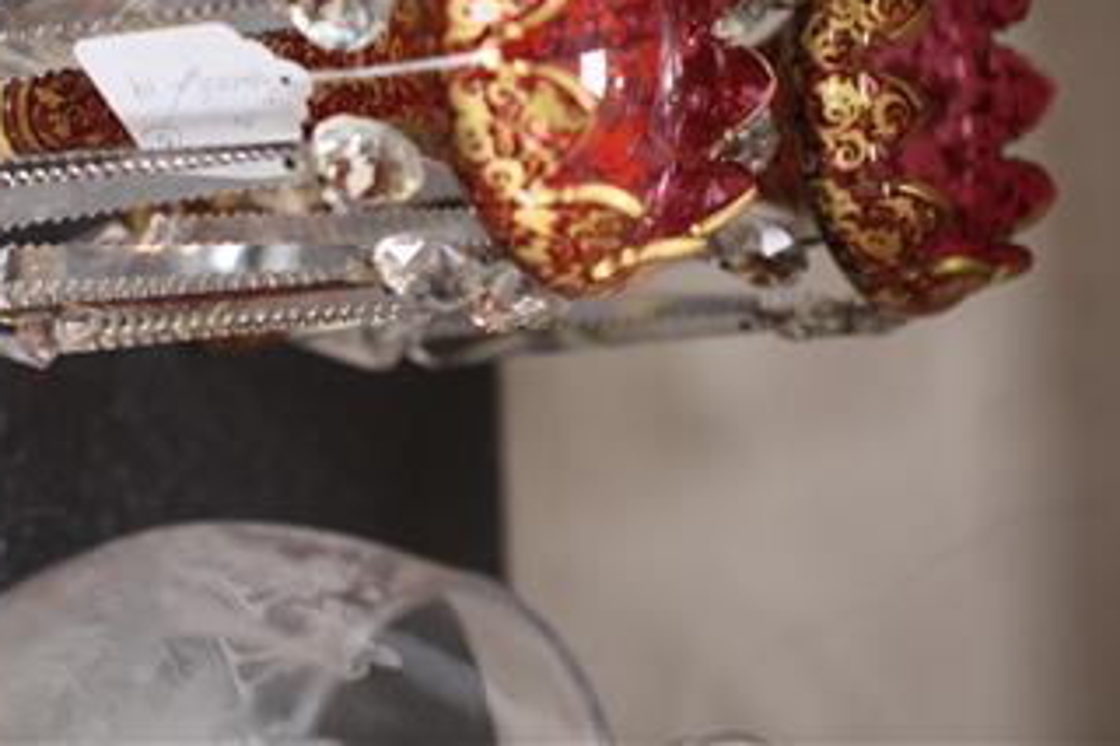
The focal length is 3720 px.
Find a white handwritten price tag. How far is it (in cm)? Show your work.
Position in the image: (197, 85)
Opposite edges: (78, 61), (306, 106)
Apparent size = sqrt((306 - 78)^2 + (106 - 61)^2) = 232 px
Physical size ≈ 4.7 cm
Distance = focal length * physical size / apparent size = 3720 * 4.7 / 232 = 75.4 cm
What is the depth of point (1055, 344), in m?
1.016
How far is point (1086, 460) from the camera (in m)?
1.006
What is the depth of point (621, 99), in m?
0.737
